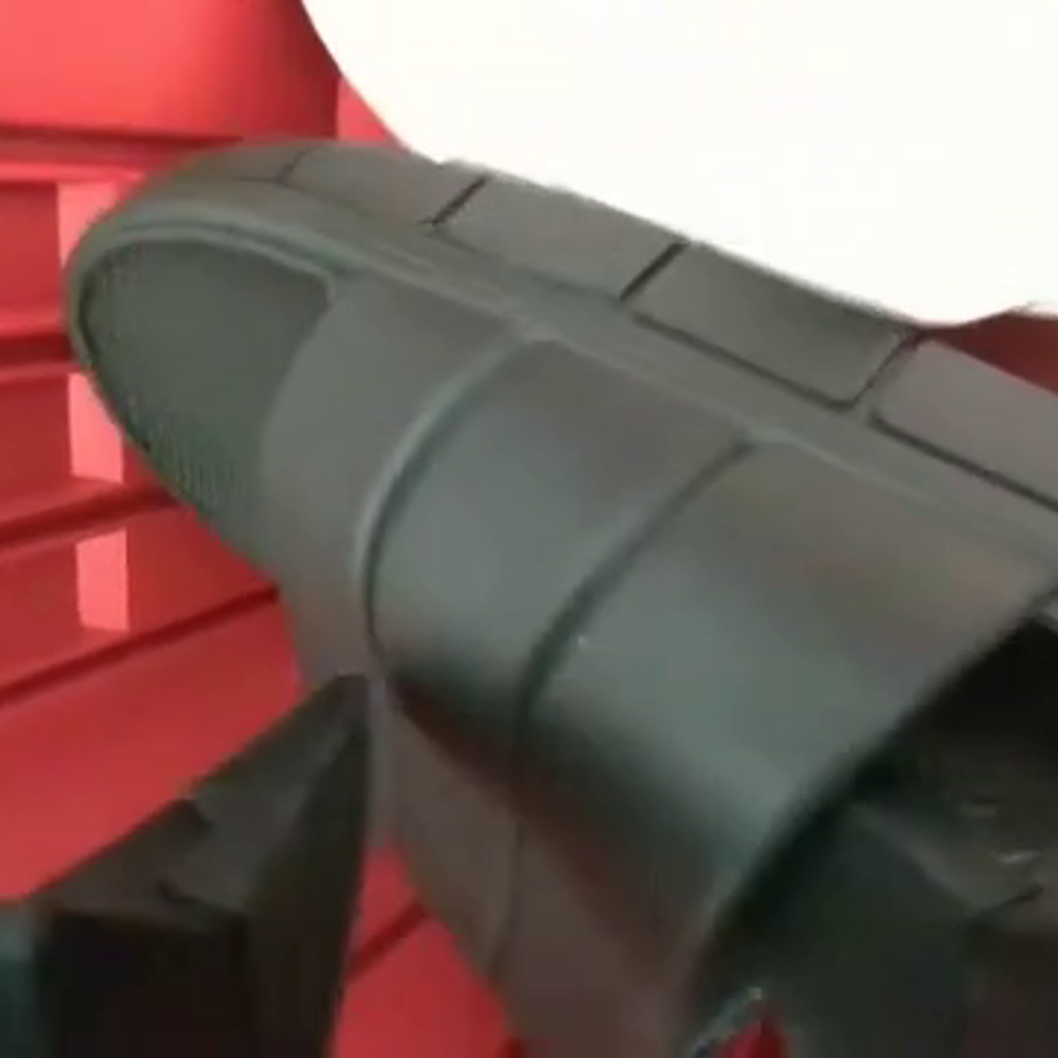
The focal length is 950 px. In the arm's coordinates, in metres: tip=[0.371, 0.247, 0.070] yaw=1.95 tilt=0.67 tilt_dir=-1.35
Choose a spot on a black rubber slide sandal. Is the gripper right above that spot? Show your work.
Black rubber slide sandal: at (668, 648)
Spot straight below the gripper: (527, 705)
Error right in the picture ≈ 0.023 m
Error up in the picture ≈ 0.017 m
Picture right, in the arm's axes = (cos(yaw), sin(yaw)) = (cos(1.95), sin(1.95)) = (-0.370, 0.929)
Picture up, in the arm's axes = (-sin(yaw), cos(yaw)) = (-0.929, -0.370)
Move = error right * picture right + error up * picture up = 0.023 * (-0.370, 0.929) + 0.017 * (-0.929, -0.370) = (-0.024, 0.015) m
Target = tip + move = (0.371, 0.247) + (-0.024, 0.015) = (0.347, 0.262) m
Length of the move = sqrt((-0.024)^2 + 0.015^2) = 0.028 m
Lined up (within 0.02 m)? 0.028 >= 0.02, so no
